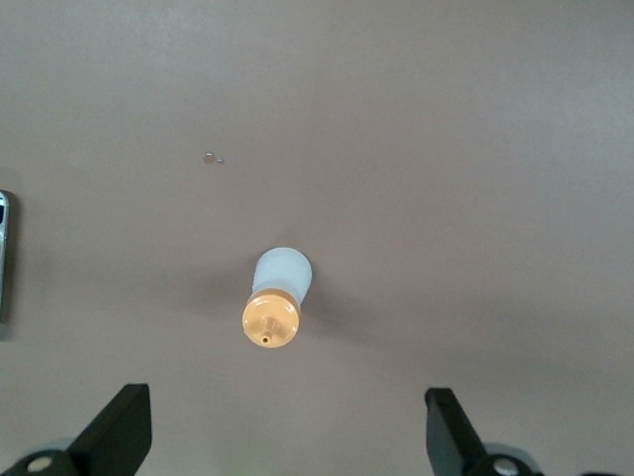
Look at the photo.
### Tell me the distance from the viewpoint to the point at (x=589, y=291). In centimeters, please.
approximately 58.5 cm

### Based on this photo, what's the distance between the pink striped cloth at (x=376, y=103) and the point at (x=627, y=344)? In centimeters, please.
can't see any pink striped cloth

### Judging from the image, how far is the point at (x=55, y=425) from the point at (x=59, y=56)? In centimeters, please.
approximately 49.1 cm

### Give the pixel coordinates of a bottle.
(x=276, y=303)

